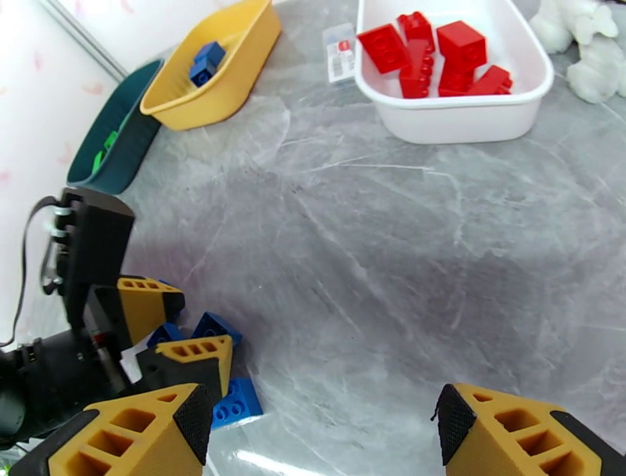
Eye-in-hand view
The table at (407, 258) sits 23.2 cm from the camera.
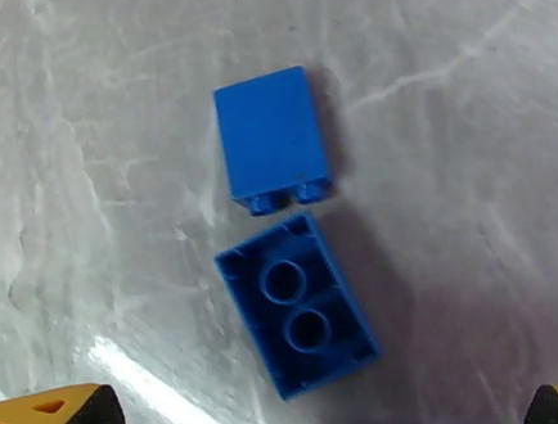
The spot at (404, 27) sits 18.3 cm from the camera.
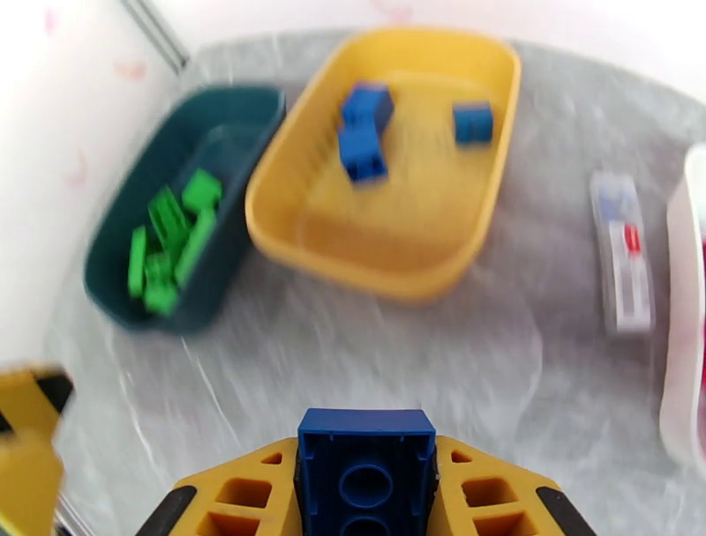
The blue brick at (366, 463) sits 7.6 cm from the camera.
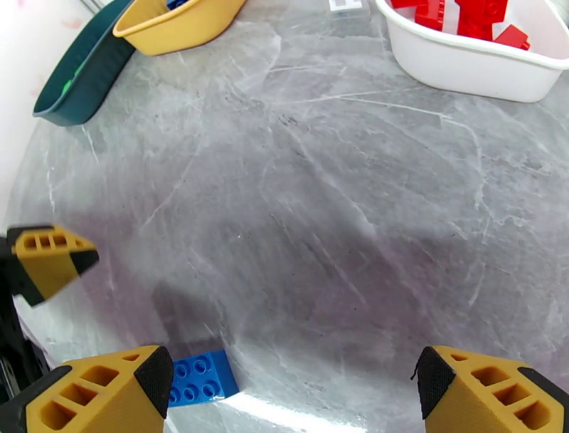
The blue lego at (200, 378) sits 16.0 cm from the camera.
